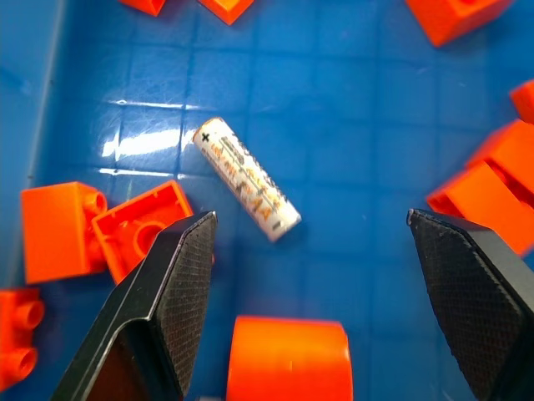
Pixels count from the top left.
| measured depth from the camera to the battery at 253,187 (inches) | 4 |
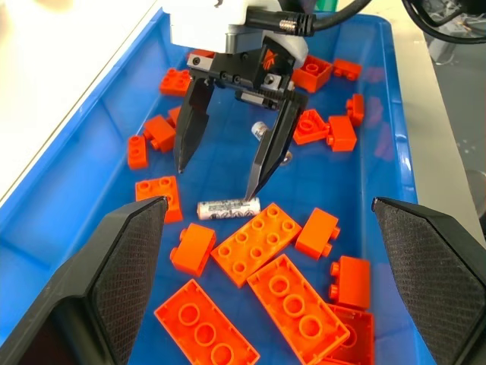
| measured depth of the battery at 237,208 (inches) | 9 |
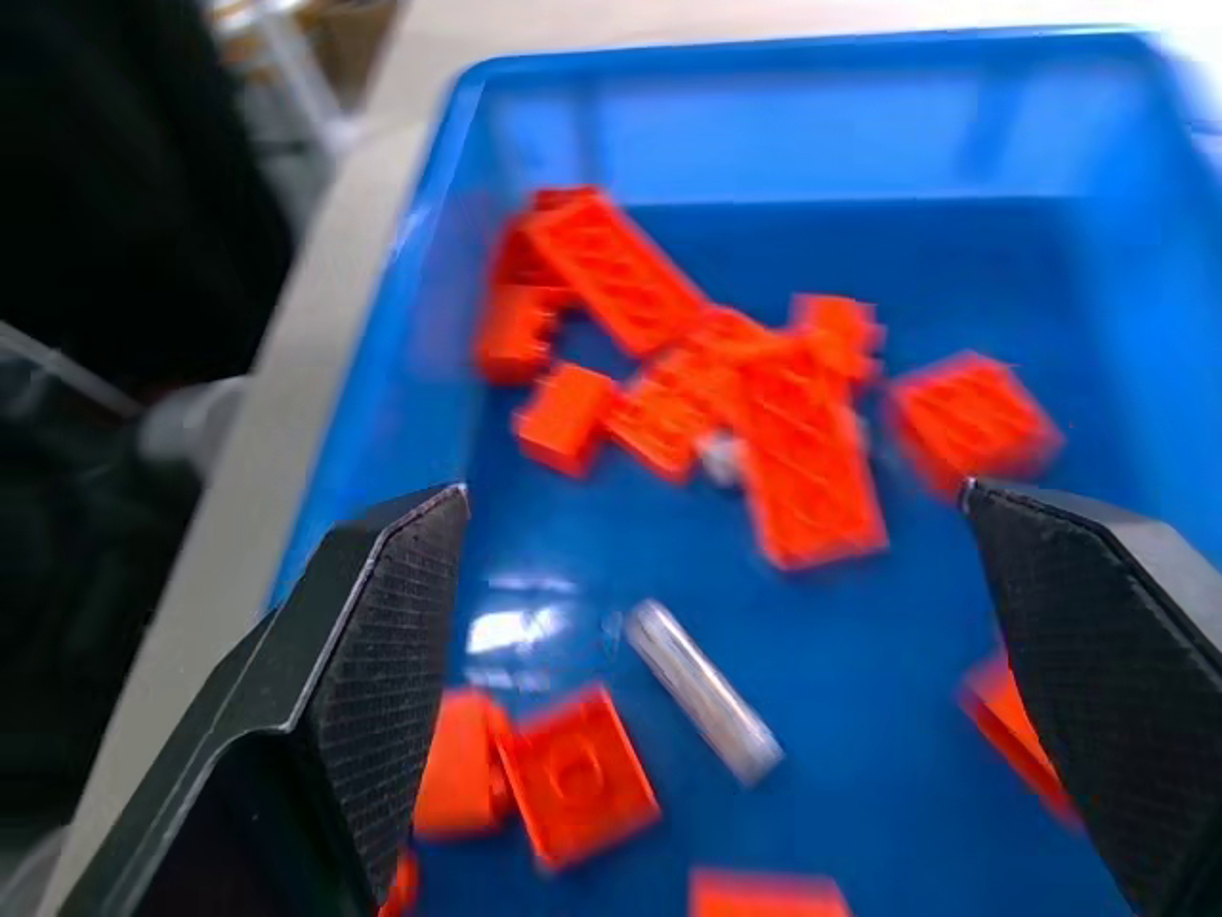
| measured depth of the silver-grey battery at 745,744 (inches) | 7 |
